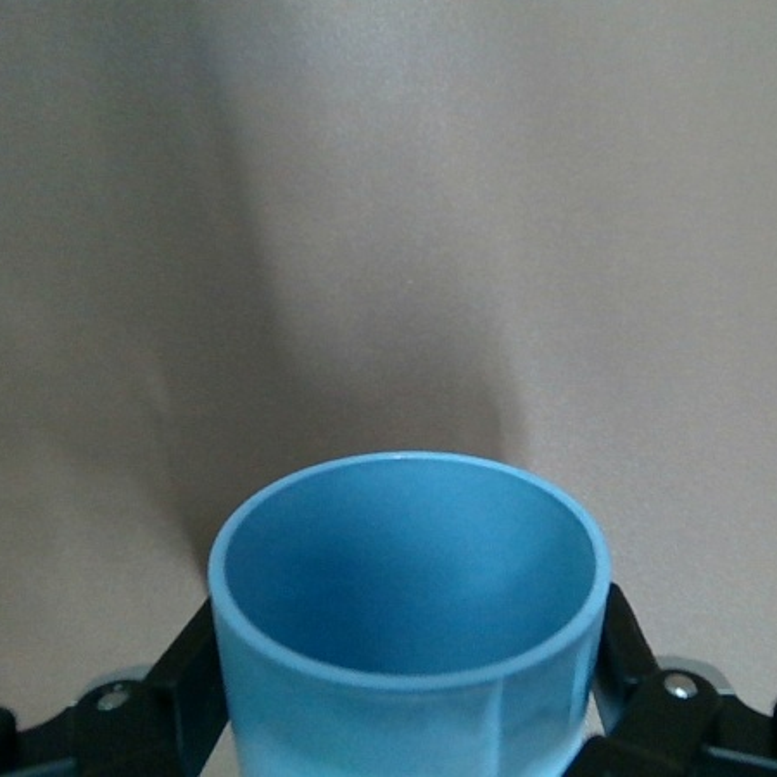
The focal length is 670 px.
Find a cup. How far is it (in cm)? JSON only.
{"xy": [410, 600], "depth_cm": 16.4}
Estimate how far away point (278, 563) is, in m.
0.146
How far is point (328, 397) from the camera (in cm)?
17.4
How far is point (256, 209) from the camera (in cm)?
16.7
